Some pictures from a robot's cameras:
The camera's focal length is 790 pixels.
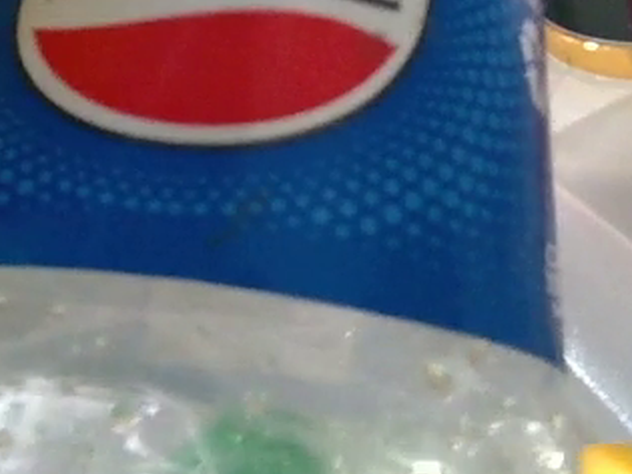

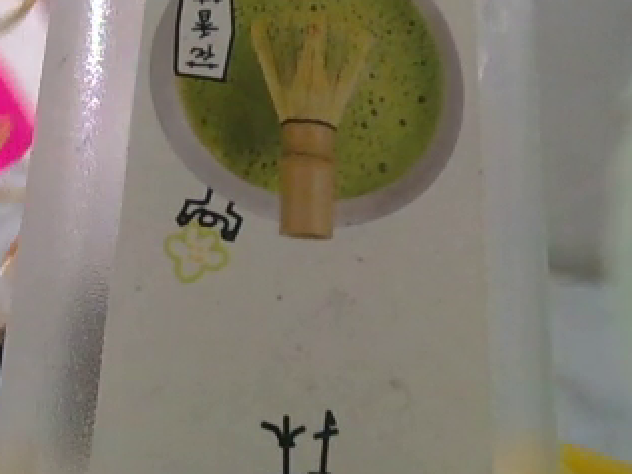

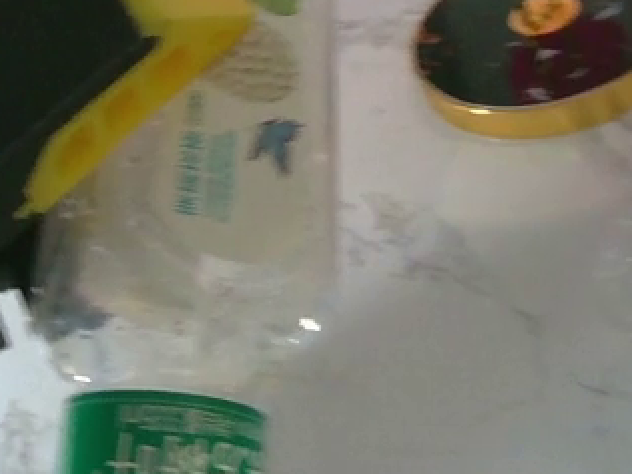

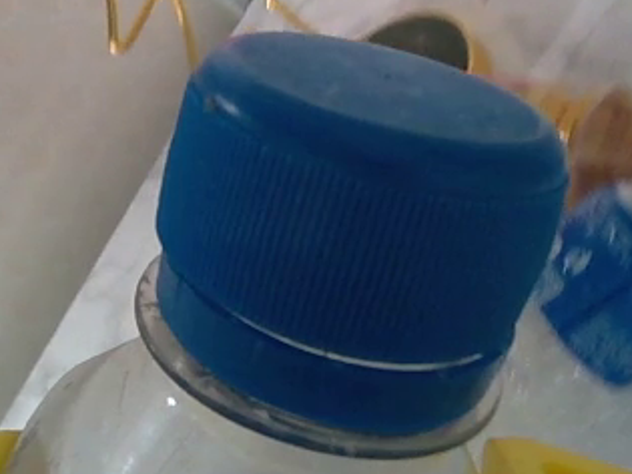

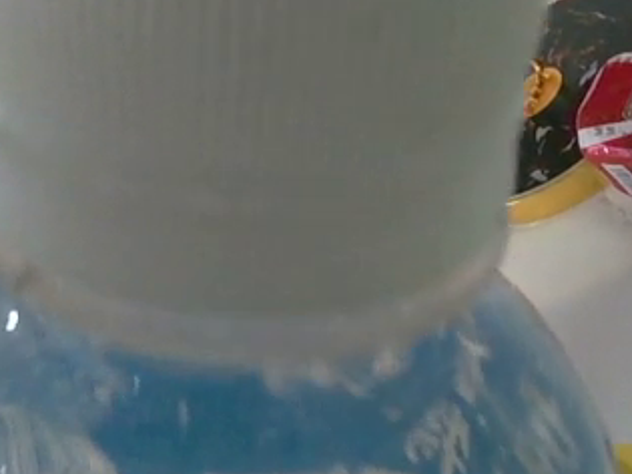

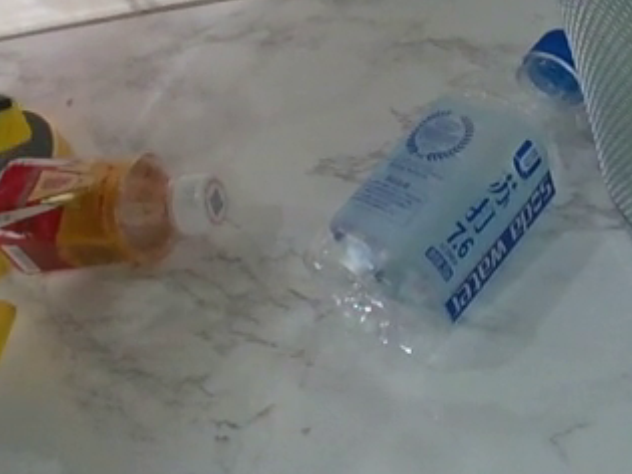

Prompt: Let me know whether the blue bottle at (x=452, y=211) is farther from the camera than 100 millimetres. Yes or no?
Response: Yes.

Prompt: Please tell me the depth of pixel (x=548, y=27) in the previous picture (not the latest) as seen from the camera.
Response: 485 millimetres.

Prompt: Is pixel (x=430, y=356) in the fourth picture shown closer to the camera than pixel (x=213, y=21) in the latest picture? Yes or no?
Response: Yes.

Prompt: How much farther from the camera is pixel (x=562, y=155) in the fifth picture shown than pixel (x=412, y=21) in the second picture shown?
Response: 341 millimetres.

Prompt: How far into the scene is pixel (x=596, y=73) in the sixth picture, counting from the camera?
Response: 269 millimetres.

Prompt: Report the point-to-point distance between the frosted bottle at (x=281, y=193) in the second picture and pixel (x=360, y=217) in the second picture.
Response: 7 millimetres.

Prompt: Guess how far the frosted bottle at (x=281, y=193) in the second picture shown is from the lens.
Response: 69 millimetres.

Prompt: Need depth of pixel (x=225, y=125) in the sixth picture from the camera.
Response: 478 millimetres.

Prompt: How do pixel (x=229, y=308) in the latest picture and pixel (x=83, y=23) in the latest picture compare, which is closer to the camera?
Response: Pixel (x=229, y=308) in the latest picture.

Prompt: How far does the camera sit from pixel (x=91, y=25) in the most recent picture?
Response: 617 millimetres.

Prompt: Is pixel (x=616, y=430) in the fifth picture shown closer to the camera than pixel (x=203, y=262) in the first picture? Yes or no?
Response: No.

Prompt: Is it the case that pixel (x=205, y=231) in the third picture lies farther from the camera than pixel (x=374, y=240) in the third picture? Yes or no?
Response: No.

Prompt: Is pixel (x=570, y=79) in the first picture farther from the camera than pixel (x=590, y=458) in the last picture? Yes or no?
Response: Yes.

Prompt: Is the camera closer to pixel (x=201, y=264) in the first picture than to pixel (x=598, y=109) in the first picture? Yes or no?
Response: Yes.

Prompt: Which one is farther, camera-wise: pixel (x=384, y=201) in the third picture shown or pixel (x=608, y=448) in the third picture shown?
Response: Pixel (x=384, y=201) in the third picture shown.

